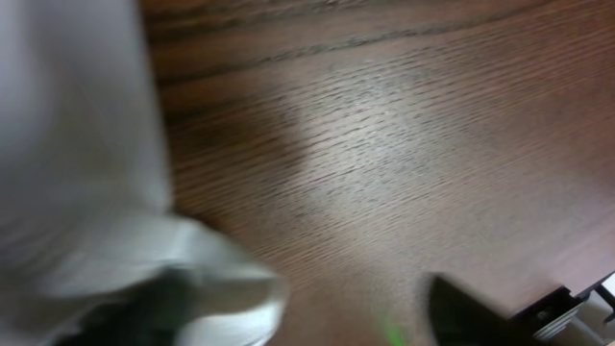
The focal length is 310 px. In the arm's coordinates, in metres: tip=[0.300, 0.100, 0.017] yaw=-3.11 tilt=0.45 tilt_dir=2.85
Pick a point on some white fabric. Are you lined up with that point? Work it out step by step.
White fabric: pixel (92, 232)
Spot straight below the gripper: (274, 231)
Offset right in the image ≈ -0.052 m
Offset up in the image ≈ 0.022 m
Image right, in the arm's axes = (cos(yaw), sin(yaw)) = (cos(-3.11), sin(-3.11)) = (-1.000, -0.032)
Image up, in the arm's axes = (-sin(yaw), cos(yaw)) = (0.032, -1.000)
Move = offset right · image right + offset up · image up = -0.052 · (-1.000, -0.032) + 0.022 · (0.032, -1.000) = (0.053, -0.020) m
Goal = tip + move = (0.300, 0.100) + (0.053, -0.020) = (0.353, 0.080) m
Length of the move = √(0.053² + (-0.020)²) = 0.057 m
Lined up (within 0.02 m)? 0.057 ≥ 0.02, so no
